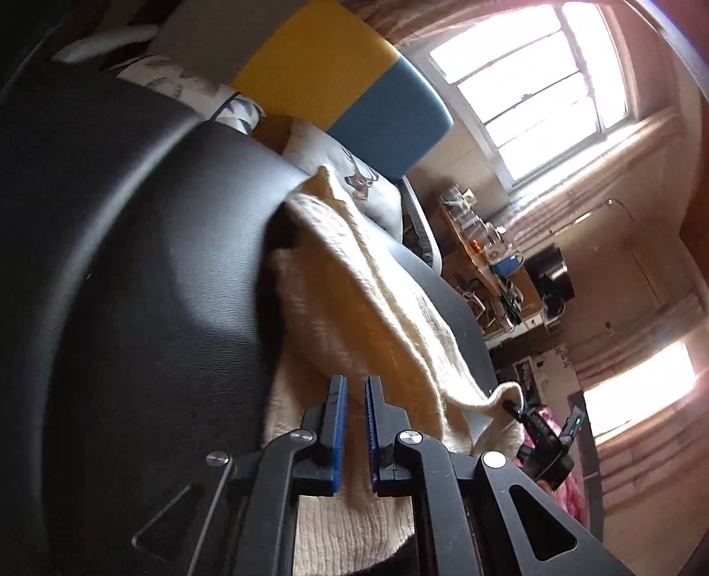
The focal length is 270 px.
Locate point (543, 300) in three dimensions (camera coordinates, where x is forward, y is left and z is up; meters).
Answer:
(2.135, -1.805, 0.088)

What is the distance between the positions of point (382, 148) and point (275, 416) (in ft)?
3.233

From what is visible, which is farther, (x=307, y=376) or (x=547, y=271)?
(x=547, y=271)

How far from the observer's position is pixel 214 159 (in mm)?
266

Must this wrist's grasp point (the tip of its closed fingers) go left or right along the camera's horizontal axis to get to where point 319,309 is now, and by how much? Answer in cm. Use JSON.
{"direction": "left", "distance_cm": 2.7}

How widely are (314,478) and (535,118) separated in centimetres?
187.9

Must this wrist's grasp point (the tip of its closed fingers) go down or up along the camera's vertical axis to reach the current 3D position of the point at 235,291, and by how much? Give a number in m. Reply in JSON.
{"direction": "up", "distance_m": 0.051}

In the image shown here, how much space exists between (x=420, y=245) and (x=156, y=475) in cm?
94.2

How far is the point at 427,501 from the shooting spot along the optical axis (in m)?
0.052

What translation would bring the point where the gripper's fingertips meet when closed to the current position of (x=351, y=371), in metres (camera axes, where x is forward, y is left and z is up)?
(0.072, 0.001, -0.012)

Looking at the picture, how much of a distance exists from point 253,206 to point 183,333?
0.580 ft

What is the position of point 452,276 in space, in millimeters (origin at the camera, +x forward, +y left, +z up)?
(1321, -507, 171)

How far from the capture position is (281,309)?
0.240 meters

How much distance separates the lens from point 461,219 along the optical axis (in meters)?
1.341

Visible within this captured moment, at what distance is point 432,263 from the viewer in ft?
2.723

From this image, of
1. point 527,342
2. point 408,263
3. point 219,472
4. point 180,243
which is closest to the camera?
point 219,472

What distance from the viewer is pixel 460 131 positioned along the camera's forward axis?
1117 mm

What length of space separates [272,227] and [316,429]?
250 millimetres

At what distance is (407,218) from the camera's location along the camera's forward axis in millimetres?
987

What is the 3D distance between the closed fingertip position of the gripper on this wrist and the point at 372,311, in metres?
0.088

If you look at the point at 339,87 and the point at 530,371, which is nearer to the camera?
the point at 339,87

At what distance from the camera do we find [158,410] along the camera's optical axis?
129mm

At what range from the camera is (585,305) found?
221.3cm

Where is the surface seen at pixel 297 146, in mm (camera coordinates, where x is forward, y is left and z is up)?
(673, 162, 472)

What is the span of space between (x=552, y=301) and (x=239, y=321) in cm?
281.4

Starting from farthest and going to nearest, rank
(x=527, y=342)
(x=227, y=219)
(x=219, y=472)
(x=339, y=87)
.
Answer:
(x=527, y=342), (x=339, y=87), (x=227, y=219), (x=219, y=472)

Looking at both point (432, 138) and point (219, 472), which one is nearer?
point (219, 472)
